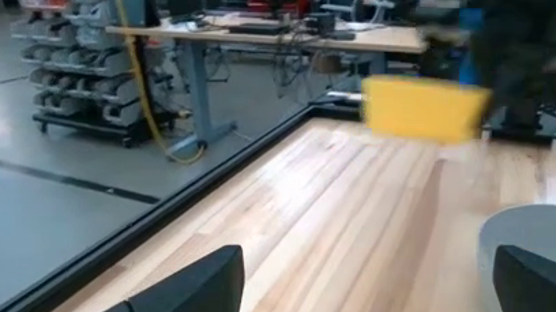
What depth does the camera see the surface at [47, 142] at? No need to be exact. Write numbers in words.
three thousand fifteen millimetres
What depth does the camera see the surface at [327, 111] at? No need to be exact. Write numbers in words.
eight hundred seven millimetres
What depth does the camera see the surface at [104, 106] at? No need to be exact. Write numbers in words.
two thousand eight hundred forty-five millimetres
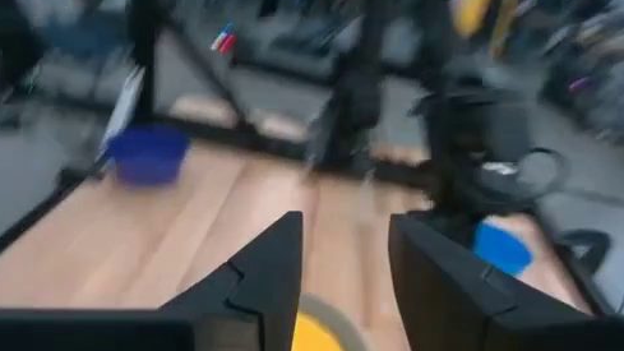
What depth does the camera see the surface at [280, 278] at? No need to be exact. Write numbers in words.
seventy-one millimetres
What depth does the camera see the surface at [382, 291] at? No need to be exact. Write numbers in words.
five hundred thirty-five millimetres
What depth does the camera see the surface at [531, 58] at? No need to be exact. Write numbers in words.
four thousand three hundred eighty-seven millimetres
